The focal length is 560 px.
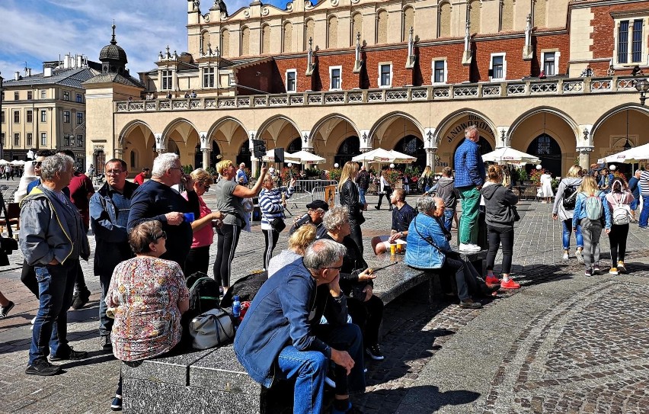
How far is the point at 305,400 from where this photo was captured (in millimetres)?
3455

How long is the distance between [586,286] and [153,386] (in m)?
6.71

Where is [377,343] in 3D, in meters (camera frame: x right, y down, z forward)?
(0.49, 1.26, 5.18)

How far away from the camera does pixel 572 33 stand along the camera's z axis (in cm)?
3056

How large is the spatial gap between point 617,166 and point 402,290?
1076 inches

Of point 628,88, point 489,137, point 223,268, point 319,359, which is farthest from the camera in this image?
point 489,137

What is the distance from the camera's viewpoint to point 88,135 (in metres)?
40.7

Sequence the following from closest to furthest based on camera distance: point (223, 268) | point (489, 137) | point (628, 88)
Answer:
point (223, 268) → point (628, 88) → point (489, 137)

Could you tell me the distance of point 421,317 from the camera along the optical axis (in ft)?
21.8

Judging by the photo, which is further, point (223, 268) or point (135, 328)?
point (223, 268)

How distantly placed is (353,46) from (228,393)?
39506mm

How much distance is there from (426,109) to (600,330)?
25.9m

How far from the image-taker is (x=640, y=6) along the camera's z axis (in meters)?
28.7

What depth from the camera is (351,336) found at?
13.1 ft

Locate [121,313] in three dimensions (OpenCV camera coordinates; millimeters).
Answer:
(-1377, 723, 3803)

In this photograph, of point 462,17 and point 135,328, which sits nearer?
point 135,328

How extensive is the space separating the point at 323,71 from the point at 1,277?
1399 inches

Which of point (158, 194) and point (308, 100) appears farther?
point (308, 100)

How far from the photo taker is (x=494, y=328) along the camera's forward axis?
6098mm

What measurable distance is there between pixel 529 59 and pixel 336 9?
14651 millimetres

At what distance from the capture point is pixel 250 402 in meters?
3.53

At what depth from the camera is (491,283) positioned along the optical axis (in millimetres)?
8203

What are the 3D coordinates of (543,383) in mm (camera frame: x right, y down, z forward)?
(1782, 1432, 4562)
